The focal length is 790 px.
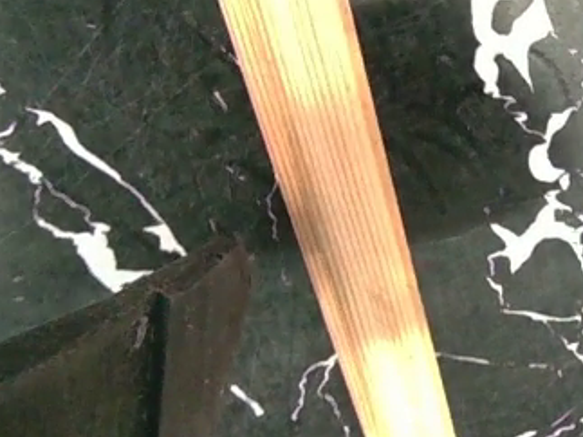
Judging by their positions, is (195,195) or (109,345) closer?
(109,345)

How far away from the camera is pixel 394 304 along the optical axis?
166mm

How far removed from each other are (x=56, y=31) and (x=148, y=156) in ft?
0.089

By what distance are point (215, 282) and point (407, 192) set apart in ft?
0.154

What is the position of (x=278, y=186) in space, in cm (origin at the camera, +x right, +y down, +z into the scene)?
(-0.2, -0.6, 16.0)

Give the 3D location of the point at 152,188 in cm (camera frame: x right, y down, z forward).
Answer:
(-2.5, -0.6, 15.9)

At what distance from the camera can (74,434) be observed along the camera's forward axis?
94mm

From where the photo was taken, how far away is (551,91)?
152 mm

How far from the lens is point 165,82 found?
148 mm

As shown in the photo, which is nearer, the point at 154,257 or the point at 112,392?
the point at 112,392

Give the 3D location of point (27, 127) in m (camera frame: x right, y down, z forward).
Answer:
(-0.045, -0.016, 0.151)

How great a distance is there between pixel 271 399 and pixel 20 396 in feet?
0.362

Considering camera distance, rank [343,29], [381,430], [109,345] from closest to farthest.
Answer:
1. [109,345]
2. [343,29]
3. [381,430]

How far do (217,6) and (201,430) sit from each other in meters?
0.071

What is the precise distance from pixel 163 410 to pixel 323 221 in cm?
5.3

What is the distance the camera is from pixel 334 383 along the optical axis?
0.189 m

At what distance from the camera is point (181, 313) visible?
0.122 metres

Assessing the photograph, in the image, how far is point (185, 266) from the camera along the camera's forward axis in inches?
5.39

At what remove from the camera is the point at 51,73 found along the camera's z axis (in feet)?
0.479

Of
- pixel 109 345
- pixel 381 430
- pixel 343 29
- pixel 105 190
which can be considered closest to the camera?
pixel 109 345

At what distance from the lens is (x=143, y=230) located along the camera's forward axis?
16.4 cm

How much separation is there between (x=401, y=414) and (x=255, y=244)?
0.052 metres
